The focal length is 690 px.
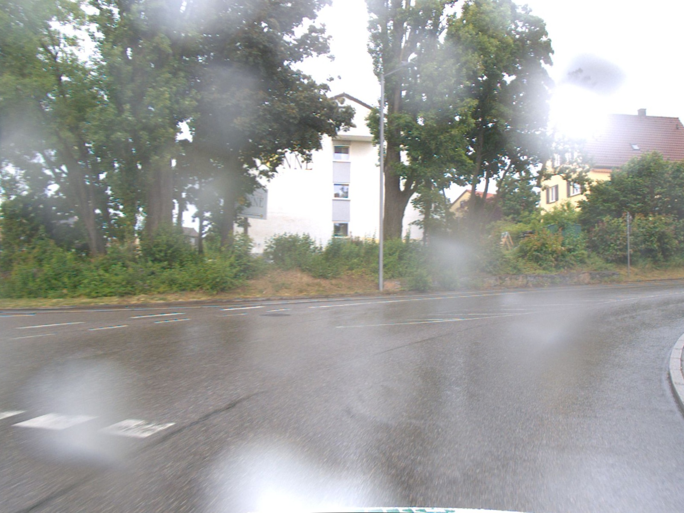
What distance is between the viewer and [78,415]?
6332mm

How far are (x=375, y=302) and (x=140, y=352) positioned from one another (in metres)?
11.5

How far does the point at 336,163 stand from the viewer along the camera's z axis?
50890 mm

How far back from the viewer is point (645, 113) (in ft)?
198

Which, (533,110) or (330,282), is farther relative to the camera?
(533,110)

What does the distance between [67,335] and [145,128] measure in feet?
36.0

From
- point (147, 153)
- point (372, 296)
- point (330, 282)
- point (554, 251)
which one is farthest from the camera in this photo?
point (554, 251)

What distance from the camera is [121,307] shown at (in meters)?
20.7

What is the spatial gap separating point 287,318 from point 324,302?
5.71 metres

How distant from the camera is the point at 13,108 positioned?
2173 cm

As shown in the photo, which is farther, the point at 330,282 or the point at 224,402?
the point at 330,282

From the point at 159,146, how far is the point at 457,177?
15.8 meters

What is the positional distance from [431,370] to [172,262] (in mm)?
15977

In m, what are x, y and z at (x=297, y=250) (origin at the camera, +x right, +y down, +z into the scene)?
(-1.76, -0.23, 27.26)

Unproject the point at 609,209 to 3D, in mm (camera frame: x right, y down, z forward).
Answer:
(14246, -2409, 36322)

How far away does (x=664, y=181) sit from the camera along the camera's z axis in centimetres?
3671

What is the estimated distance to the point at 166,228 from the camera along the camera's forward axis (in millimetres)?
23620

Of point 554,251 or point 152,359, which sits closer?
point 152,359

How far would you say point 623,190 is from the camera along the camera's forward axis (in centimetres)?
3792

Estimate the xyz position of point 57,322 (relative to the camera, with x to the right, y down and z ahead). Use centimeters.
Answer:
(-634, 139, 1559)

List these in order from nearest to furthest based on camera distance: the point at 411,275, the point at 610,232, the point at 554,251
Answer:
the point at 411,275, the point at 554,251, the point at 610,232

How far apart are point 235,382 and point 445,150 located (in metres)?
22.8

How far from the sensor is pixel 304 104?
24.6m
